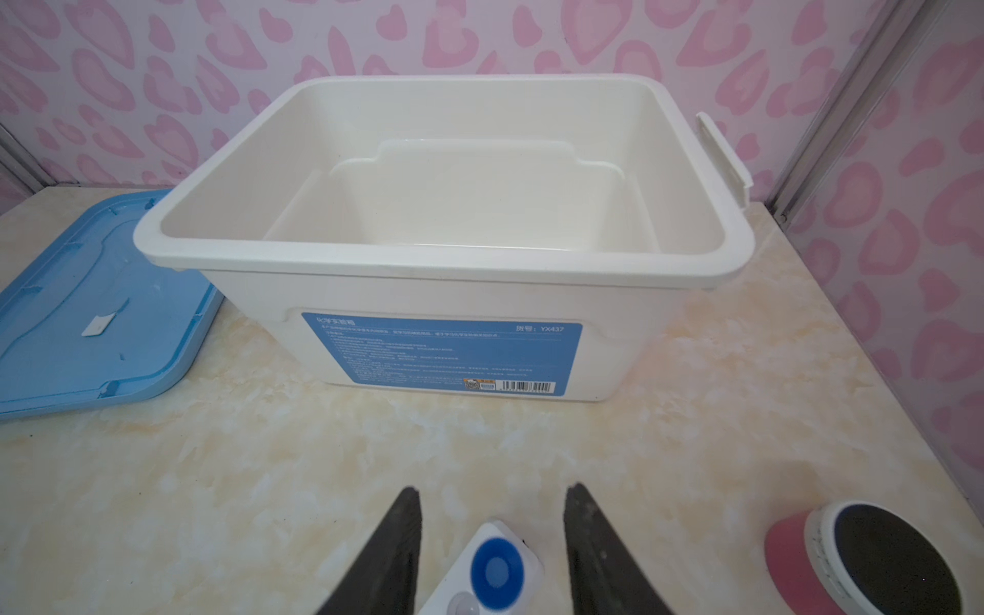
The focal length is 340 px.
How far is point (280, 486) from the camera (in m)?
0.268
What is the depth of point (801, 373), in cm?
31.2
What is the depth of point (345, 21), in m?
0.404
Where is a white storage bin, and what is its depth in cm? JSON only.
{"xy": [459, 233], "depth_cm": 41.4}
